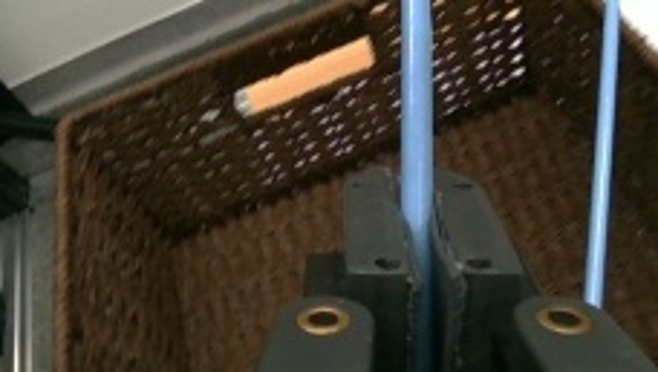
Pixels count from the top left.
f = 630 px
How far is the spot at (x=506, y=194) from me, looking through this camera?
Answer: ~35.3 centimeters
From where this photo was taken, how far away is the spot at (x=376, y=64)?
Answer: ~34.0 centimeters
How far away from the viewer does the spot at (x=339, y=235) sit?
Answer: ~36.8 centimeters
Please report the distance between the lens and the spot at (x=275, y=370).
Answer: ~6.4 centimeters
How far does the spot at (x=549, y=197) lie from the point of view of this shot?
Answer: ~34.4 centimeters
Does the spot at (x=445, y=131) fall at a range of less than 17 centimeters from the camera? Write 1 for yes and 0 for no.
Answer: 0
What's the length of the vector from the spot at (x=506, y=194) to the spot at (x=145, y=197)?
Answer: ~20.7 centimeters
